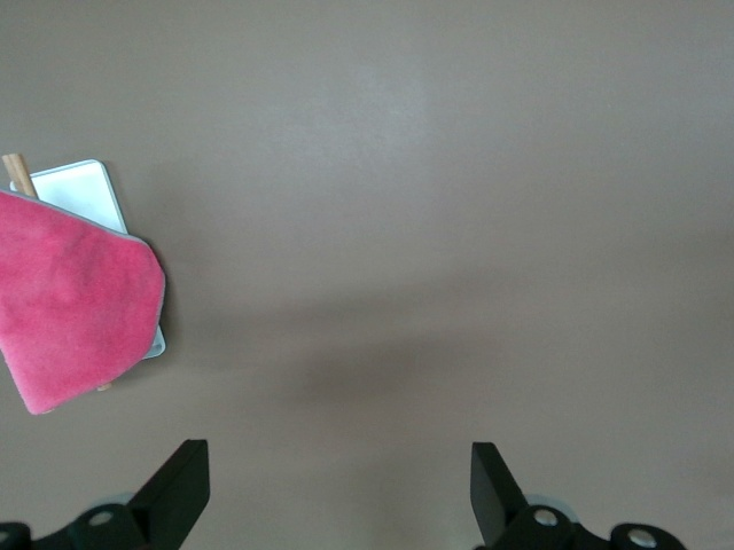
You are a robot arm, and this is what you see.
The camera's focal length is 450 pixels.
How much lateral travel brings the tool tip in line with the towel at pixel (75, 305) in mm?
289 mm to the left

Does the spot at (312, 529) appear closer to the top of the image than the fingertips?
no

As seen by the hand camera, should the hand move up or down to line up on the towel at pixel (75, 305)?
up

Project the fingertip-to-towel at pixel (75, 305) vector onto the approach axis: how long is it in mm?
approx. 283 mm

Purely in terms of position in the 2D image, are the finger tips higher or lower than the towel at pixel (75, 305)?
lower

